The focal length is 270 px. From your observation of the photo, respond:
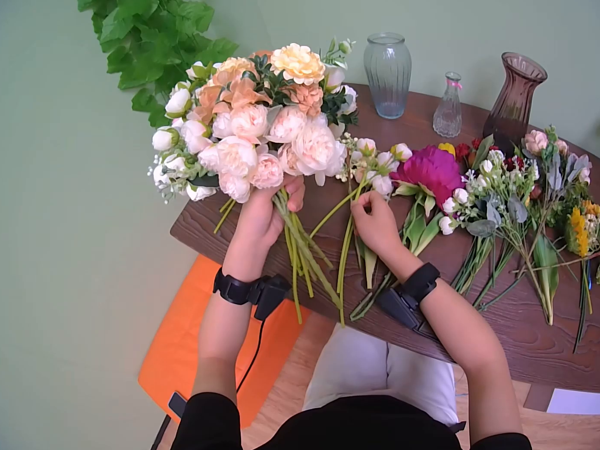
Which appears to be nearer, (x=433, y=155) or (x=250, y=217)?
(x=250, y=217)

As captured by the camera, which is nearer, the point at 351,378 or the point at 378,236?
the point at 378,236

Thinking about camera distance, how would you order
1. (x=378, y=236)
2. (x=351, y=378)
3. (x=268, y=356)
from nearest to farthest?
(x=378, y=236), (x=351, y=378), (x=268, y=356)

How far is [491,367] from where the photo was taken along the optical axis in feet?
0.735

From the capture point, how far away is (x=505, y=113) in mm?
366

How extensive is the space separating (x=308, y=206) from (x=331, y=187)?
0.056 metres

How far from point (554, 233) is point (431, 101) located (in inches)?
16.90

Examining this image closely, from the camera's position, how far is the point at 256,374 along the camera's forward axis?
85.5 cm

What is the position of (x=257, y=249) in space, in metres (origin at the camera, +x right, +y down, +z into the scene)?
(-0.050, 0.029, 0.309)

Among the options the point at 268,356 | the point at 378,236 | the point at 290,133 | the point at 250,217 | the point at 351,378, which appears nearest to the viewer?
the point at 290,133

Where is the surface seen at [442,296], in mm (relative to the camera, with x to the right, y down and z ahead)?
(185, 94, 300)

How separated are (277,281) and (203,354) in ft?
0.522

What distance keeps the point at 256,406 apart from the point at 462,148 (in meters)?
1.168

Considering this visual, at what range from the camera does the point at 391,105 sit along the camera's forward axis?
52.6 cm

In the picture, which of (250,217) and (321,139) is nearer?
(321,139)

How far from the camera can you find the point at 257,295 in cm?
33.7

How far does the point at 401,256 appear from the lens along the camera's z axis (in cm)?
34.0

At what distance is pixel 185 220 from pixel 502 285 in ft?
2.140

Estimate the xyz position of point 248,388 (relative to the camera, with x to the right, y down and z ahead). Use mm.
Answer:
(-192, 592, 817)

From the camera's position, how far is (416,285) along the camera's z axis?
314 mm

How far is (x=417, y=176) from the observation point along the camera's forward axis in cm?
39.9

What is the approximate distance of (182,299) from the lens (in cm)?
84.8

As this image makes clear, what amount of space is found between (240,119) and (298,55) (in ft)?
0.231
